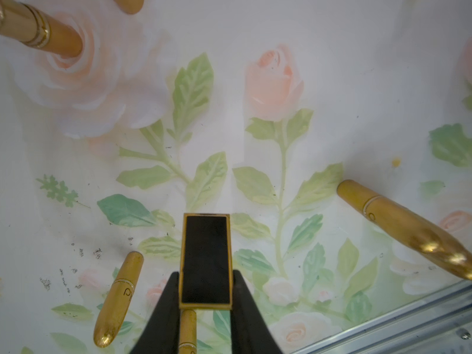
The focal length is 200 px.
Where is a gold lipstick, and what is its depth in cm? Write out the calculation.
Pixel: (418, 234)
Opposite edges: (403, 244), (420, 216)
Span in pixels = √((420 - 403)² + (244 - 216)²) = 33 px
Real span ≈ 1.9 cm
Depth = focal length × real span / span in pixels = 200 × 1.9 / 33 = 11.5 cm
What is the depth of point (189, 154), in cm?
16.9
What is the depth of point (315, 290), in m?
0.221
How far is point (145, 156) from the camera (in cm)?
16.9
